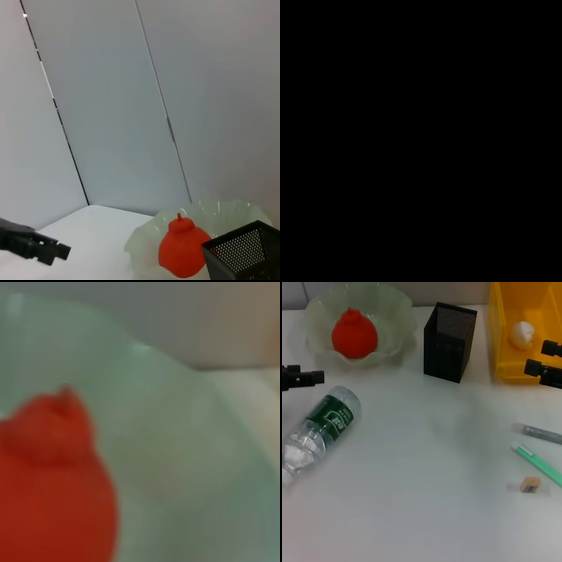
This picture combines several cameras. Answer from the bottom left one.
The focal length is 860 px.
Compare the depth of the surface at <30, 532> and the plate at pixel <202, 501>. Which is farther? The plate at pixel <202, 501>
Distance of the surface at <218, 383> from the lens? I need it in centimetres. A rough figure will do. Approximately 54 centimetres
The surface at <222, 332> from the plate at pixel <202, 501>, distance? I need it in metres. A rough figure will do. Approximately 0.17 metres
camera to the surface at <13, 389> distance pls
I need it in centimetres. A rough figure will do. Approximately 41 centimetres
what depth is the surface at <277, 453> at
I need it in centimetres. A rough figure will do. Approximately 51 centimetres
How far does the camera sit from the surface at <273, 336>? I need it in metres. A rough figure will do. Approximately 0.57 metres
